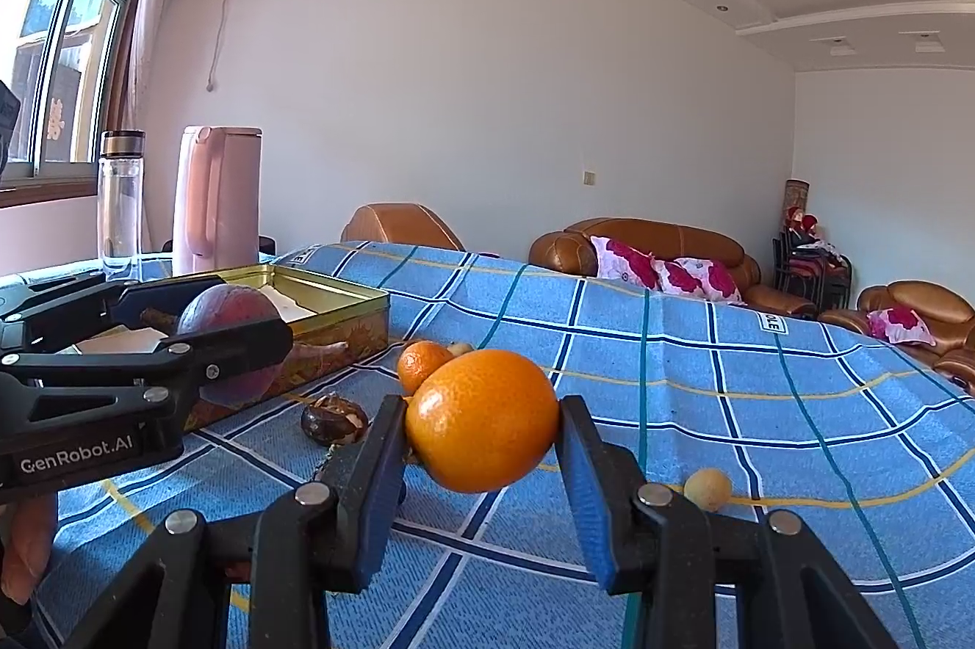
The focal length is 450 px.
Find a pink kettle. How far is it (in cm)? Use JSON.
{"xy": [214, 225], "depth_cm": 51.6}
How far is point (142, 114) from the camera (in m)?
1.838
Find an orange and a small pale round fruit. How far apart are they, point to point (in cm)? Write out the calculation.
Orange: pixel (480, 423), depth ≈ 10.0 cm
Small pale round fruit: pixel (708, 486), depth ≈ 20.3 cm
Gap across the image ≈ 14.3 cm
Depth gap = 20.3 − 10.0 = 10.3 cm
Straight-line distance = √(gap across the image² + depth gap²) = √(14.3² + 10.3²) = 17.6 cm
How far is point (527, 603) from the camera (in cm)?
14.7
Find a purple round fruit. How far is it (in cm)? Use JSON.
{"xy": [226, 304], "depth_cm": 15.3}
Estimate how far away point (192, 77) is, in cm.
205.8
